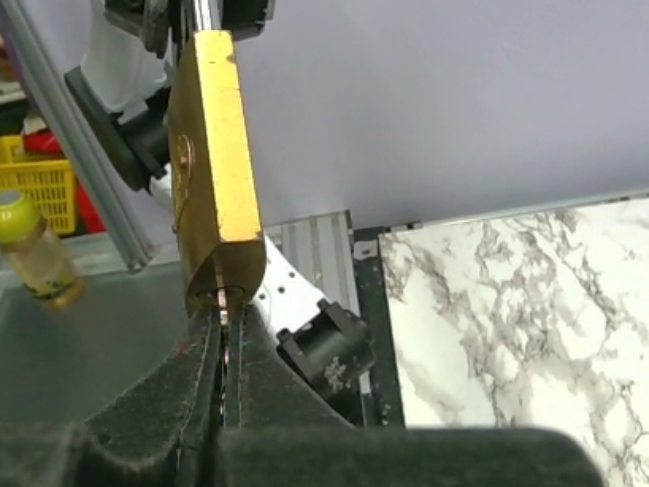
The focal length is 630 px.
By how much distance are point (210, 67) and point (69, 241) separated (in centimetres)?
86.3

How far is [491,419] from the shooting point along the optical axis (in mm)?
628

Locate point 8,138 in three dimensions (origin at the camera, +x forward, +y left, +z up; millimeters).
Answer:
(2000, 1070, 355)

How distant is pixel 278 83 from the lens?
0.714m

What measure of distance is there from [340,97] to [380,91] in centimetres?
4.6

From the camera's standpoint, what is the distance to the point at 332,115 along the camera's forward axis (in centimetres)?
75.0

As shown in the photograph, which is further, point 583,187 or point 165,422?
point 583,187

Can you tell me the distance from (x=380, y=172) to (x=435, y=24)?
0.205 m

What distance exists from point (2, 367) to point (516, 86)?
28.30 inches

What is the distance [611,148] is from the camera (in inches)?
31.92

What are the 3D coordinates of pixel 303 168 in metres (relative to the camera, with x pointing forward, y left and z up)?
(0.805, 0.028, 0.096)

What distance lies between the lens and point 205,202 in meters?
0.122

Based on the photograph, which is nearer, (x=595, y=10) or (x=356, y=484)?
(x=356, y=484)

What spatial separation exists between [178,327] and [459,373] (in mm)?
337

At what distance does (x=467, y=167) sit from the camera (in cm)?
81.9

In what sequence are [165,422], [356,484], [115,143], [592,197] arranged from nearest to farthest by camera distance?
[356,484]
[165,422]
[115,143]
[592,197]

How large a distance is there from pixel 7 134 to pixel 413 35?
1.914 meters

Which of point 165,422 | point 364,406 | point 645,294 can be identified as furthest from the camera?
point 645,294

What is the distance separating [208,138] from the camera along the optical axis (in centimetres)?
11.9

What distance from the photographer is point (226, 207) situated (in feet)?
0.376

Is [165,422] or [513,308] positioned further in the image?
[513,308]

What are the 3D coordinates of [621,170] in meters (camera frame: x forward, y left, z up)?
(0.837, -0.377, 0.094)

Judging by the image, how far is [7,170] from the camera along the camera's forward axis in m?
1.749
